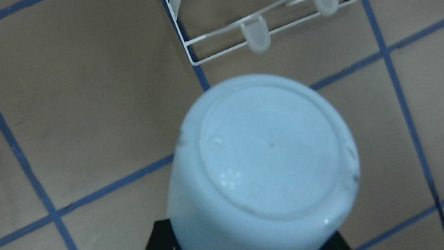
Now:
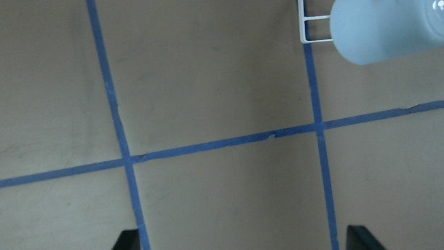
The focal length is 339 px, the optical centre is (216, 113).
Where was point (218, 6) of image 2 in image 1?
[101, 48]
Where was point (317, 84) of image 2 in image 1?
hidden
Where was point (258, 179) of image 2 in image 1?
hidden
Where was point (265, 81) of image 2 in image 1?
[165, 107]
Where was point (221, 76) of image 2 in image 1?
[123, 113]
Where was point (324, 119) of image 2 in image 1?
hidden
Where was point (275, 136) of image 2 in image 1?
hidden
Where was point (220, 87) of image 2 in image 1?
[125, 123]
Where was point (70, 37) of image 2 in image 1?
out of view
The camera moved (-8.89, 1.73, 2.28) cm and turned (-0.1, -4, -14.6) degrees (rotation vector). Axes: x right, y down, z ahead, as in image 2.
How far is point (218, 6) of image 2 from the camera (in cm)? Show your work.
Same point in image 1: (101, 48)
Lens distortion: small
Corrected for the turn = (101, 48) rotated by (0.1, 4, 14.6) degrees = (146, 25)
Parallax in x = 146 - 218 = -72 px
Pixels from centre = 146 - 216 = -70 px
Depth = (focal length · move right - pixels from centre · move ahead) / parallax = (339 · (-8.89) - (-70) · 2.28) / (-72) = (-3013.71 - (-159.6)) / (-72) = -2854.11 / (-72) = 39.6 cm
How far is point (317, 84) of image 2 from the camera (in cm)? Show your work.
Same point in image 1: hidden, so can't triangulate
Estimated depth ≈ 41.1 cm
